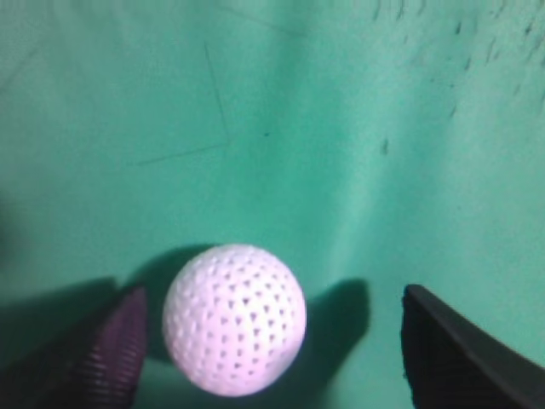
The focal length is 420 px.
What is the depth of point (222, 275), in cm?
11.5
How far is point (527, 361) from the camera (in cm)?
7.8
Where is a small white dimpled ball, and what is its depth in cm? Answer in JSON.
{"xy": [235, 316], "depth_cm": 11.1}
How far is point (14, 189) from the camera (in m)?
0.139
